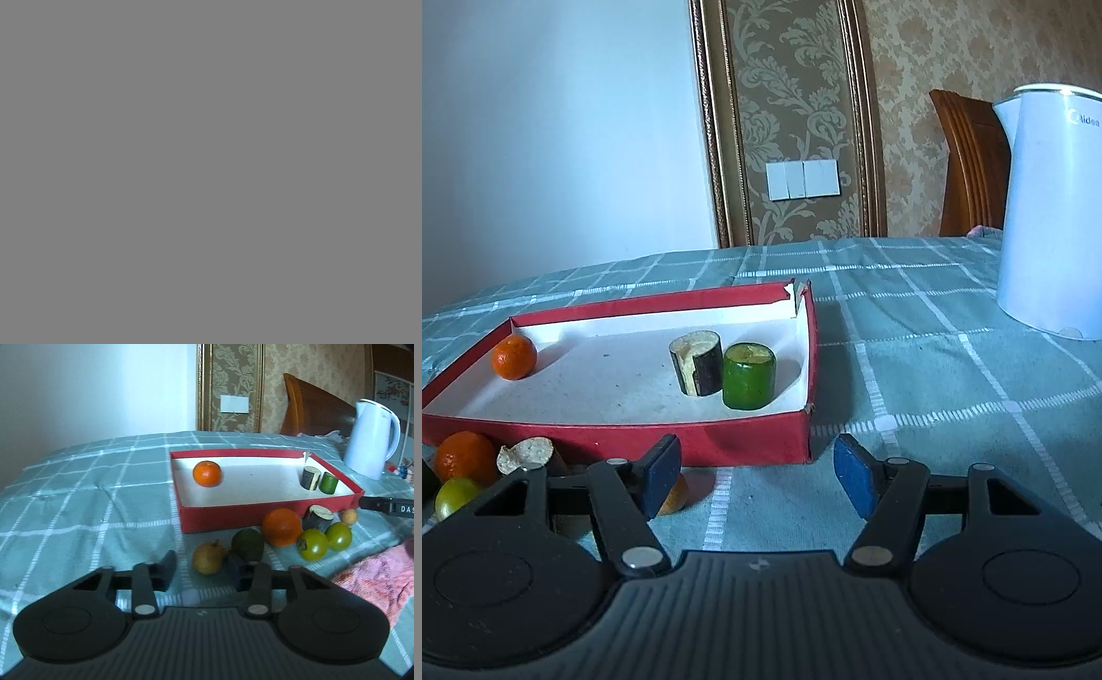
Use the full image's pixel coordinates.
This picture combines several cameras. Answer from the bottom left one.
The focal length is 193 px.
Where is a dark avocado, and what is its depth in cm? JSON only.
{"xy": [247, 544], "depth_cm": 16.4}
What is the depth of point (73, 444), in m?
0.718
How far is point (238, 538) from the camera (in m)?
0.171
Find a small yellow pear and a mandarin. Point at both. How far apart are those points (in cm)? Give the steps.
Small yellow pear: at (208, 558), depth ≈ 15.6 cm
Mandarin: at (207, 473), depth ≈ 28.2 cm
Gap in the image plane ≈ 9.3 cm
Depth gap = 28.2 - 15.6 = 12.6 cm
Distance = √(gap in the image plane² + depth gap²) = √(9.3² + 12.6²) = 15.7 cm
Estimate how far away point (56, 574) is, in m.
0.147
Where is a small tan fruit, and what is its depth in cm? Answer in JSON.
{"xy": [349, 517], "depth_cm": 21.6}
